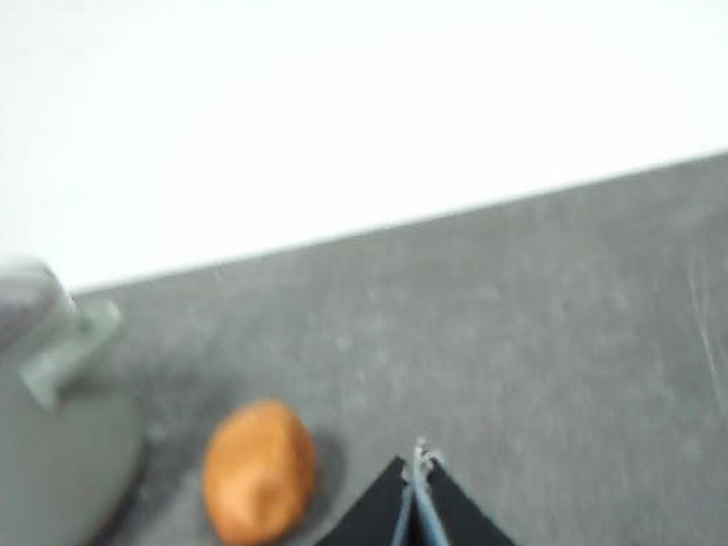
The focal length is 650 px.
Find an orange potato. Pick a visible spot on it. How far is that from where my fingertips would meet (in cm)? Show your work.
Where the fingertips would meet: pixel (419, 470), depth ≈ 13.4 cm
Orange potato: pixel (259, 465), depth ≈ 34.6 cm
Forward = object depth - fingertip depth = 34.6 - 13.4 = 21.2 cm
Right of the fingertips ≈ -8.6 cm
Down from the fingertips ≈ 3.9 cm
Straight-line distance = sqrt(forward^2 + right^2 + down^2) = sqrt(21.2^2 + (-8.6)^2 + 3.9^2) = 23.2 cm
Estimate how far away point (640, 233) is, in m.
0.598
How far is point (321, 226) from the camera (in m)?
0.788
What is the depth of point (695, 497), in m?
0.320
